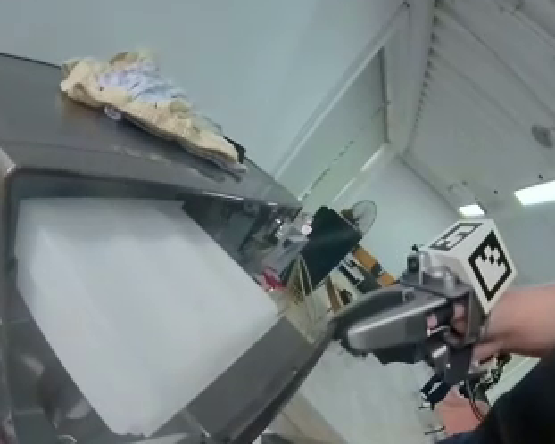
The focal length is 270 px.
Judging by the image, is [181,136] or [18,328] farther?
[181,136]

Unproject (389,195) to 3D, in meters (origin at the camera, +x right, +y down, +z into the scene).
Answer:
(2.121, -0.565, 5.212)

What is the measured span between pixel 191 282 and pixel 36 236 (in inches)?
4.38

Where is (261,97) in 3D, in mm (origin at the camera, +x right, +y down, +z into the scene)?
(-72, -683, 1492)

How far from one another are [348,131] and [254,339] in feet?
12.00

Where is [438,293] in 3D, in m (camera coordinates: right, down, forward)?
(0.149, 0.057, 0.230)

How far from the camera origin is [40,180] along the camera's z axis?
0.444 feet

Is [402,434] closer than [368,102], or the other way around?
[402,434]

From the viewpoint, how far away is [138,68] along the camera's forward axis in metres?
0.39

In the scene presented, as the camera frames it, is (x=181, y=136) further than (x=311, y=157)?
No

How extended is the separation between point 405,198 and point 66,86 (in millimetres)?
5547

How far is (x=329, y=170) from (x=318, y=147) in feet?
2.88

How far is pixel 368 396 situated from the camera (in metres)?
2.35

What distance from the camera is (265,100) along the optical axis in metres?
1.54

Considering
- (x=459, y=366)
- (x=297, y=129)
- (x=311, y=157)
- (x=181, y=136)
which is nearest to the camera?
(x=459, y=366)

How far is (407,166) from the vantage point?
5.18 metres

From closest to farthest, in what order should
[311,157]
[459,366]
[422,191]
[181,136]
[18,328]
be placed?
[18,328]
[459,366]
[181,136]
[311,157]
[422,191]

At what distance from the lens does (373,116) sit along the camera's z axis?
377.9cm

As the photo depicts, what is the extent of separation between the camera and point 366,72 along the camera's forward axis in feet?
8.90

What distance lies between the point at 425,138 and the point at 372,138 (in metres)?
0.86

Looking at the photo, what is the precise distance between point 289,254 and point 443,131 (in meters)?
3.27

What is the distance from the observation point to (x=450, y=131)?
11.664ft

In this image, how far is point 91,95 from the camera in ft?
0.93
